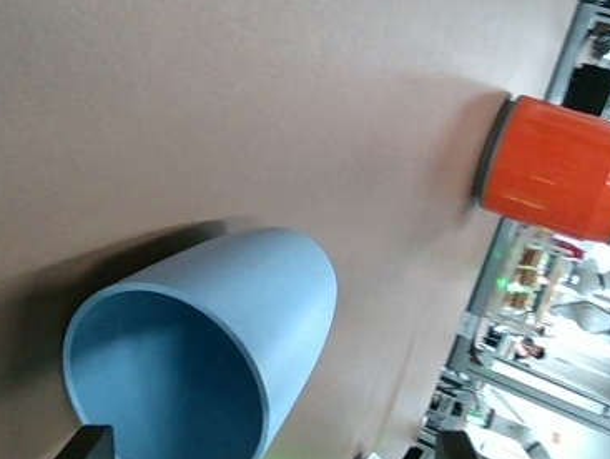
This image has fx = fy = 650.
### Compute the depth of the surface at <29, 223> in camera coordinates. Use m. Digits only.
0.189

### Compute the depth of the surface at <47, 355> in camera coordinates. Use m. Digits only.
0.218

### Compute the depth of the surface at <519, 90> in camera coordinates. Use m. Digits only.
1.007

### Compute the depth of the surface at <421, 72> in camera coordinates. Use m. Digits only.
0.494

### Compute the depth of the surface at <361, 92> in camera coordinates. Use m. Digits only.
0.394

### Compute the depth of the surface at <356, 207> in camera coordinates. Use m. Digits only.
0.464

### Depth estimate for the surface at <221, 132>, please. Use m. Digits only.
0.268

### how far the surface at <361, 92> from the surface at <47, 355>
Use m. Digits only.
0.249

